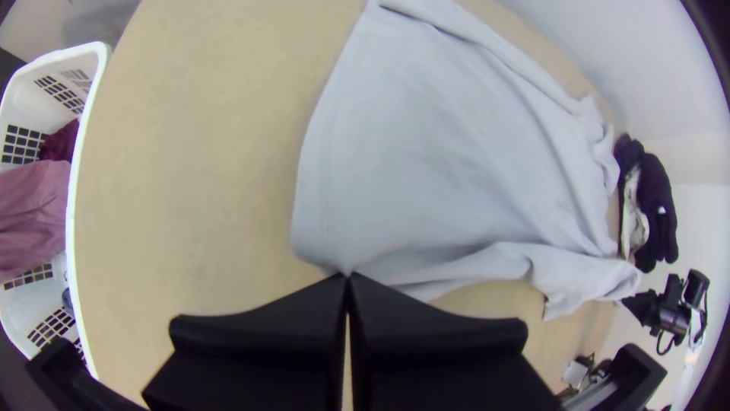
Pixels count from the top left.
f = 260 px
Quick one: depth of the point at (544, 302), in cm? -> Looks like 31.8 cm.
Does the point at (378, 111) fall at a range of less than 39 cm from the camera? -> yes
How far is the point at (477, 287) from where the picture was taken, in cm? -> About 28.0 cm.
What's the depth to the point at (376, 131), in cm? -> I'd estimate 25.3 cm.
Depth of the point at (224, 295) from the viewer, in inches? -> I'd estimate 8.6 in.
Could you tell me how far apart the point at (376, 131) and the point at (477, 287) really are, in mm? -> 216 mm
